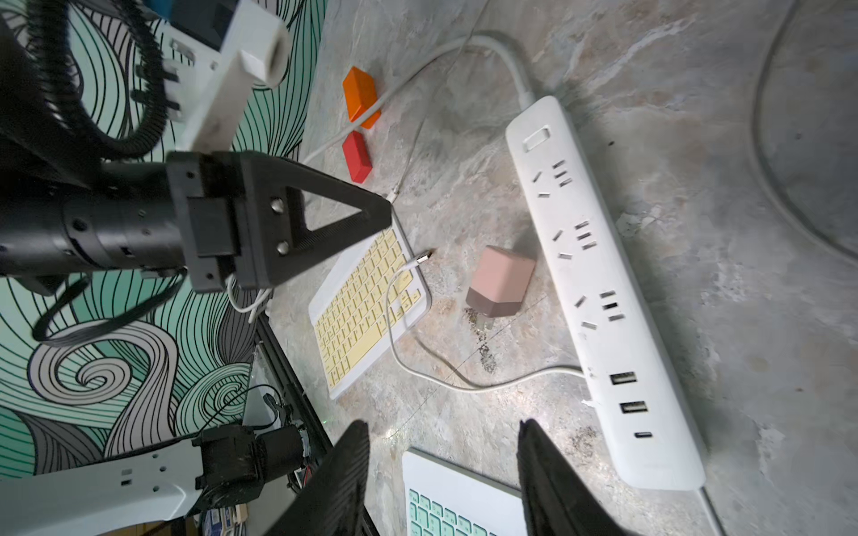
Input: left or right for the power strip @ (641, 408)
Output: The answer is right.
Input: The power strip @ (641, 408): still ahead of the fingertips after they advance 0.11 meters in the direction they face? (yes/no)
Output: no
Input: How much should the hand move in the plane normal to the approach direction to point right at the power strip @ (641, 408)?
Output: Move the gripper 0.106 meters right and 0.045 meters down.
